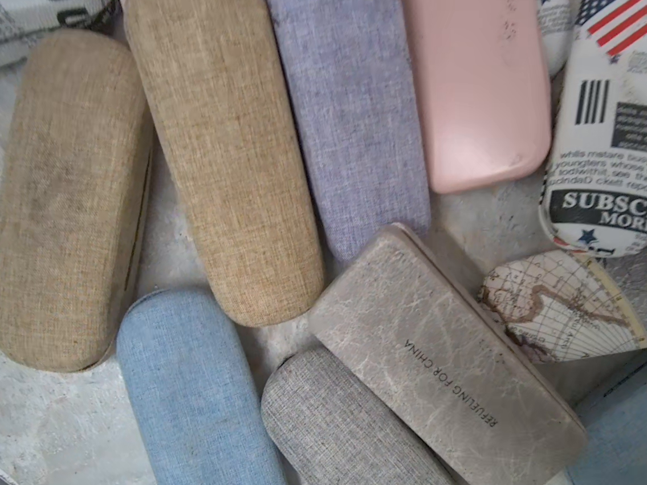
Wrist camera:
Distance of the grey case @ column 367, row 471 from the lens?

Maybe 0.193 metres.

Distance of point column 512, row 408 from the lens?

Maybe 0.181 metres.

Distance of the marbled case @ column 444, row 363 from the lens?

Maybe 0.185 metres.

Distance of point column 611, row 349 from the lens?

Maybe 0.183 metres.

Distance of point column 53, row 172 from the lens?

Maybe 0.219 metres.

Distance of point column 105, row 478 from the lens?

Maybe 0.231 metres.

